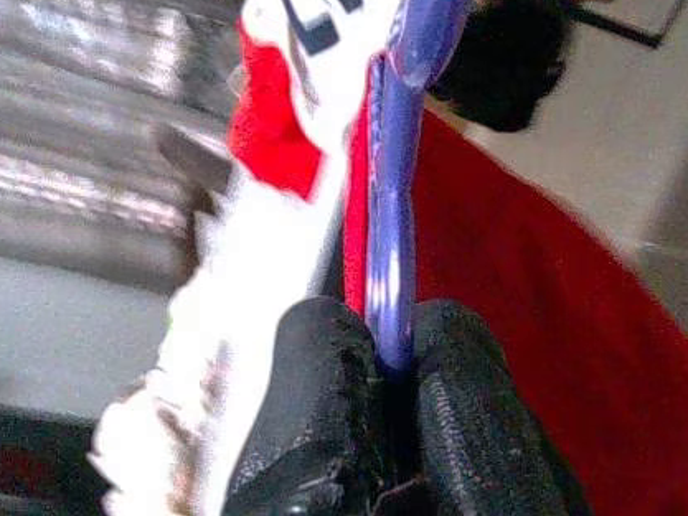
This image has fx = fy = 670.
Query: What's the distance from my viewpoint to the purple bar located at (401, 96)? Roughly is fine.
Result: 0.08 meters
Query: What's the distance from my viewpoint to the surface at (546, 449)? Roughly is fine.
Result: 0.07 meters
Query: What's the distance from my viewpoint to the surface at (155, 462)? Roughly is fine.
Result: 0.84 meters
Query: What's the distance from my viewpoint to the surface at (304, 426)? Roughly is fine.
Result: 0.06 meters
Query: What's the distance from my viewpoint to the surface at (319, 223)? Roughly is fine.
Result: 0.49 meters
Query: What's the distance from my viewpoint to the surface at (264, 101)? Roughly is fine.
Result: 0.57 meters
